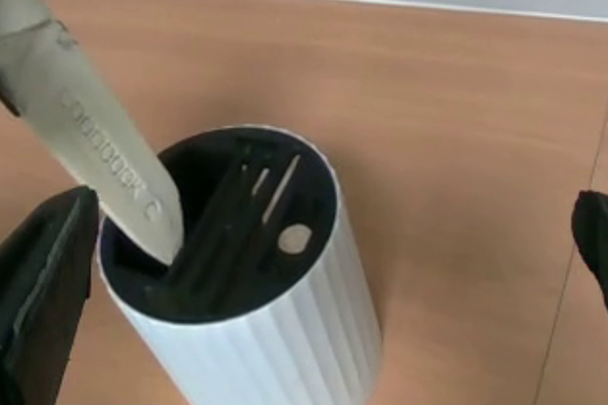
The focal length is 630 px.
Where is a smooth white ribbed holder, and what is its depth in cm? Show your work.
Position in the image: (254, 320)
Endpoints: (159, 359), (347, 222)
Size in pixels = sqrt((347 - 159)**2 + (359 - 222)**2) = 233 px
Physical size ~ 13.9 cm
Distance = focal length * physical size / size in pixels = 630 * 13.9 / 233 = 37.6 cm
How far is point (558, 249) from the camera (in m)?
0.549
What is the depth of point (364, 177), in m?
0.655
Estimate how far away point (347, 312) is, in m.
0.408
